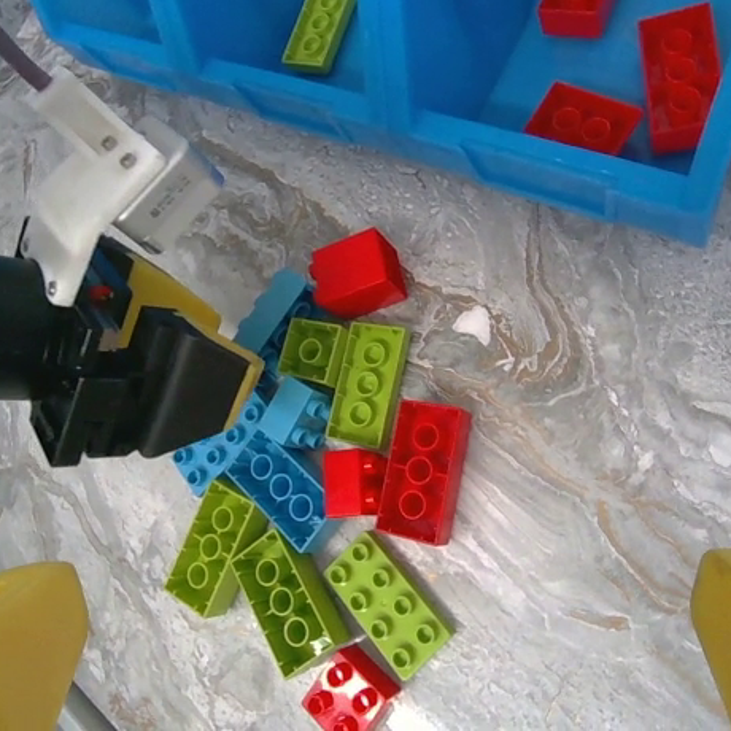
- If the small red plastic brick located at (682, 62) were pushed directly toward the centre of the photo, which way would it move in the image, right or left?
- left
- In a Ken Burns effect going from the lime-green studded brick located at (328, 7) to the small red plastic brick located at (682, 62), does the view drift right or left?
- right
